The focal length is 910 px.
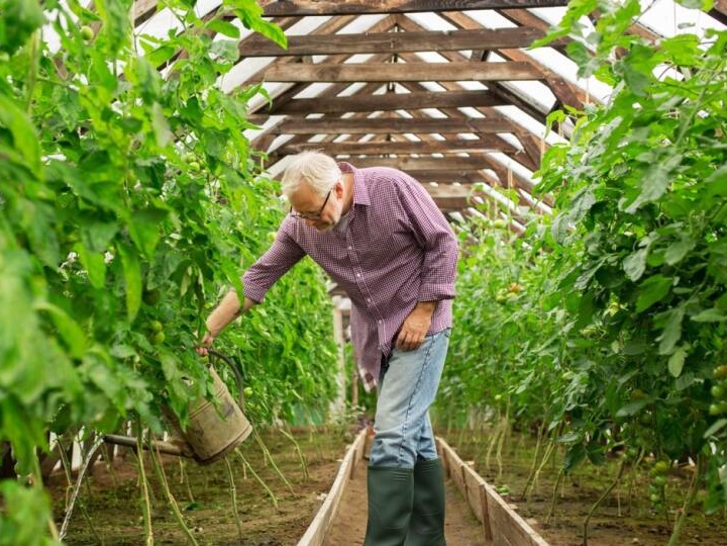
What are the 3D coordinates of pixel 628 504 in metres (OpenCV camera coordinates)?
(1.27, 1.11, 4.41)

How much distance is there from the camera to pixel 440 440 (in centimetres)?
848

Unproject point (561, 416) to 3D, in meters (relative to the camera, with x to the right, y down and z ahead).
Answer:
(0.62, 0.45, 2.88)

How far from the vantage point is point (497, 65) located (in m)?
8.21

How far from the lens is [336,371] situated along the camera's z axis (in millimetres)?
9623

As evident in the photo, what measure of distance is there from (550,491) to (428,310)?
7.89ft

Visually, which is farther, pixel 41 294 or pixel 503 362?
pixel 503 362

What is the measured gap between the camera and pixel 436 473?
10.9 feet

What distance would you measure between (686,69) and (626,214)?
0.40 meters

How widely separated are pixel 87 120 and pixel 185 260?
395 mm

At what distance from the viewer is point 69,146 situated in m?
1.99

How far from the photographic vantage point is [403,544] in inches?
125

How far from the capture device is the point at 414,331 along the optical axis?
3.03m

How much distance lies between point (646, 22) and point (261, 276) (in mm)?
4970

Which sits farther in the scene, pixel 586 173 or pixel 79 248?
pixel 586 173

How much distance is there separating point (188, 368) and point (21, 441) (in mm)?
1214

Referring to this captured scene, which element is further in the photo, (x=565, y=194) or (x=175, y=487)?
(x=175, y=487)

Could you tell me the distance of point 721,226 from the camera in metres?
2.25

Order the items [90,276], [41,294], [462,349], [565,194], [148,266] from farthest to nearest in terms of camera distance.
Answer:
[462,349], [565,194], [148,266], [90,276], [41,294]

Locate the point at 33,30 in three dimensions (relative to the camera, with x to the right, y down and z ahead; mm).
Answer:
(-448, -329, 1209)

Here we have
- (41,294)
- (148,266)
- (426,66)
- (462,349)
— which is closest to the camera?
(41,294)

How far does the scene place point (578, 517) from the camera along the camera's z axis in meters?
4.17

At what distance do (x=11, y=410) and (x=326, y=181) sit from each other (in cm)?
180
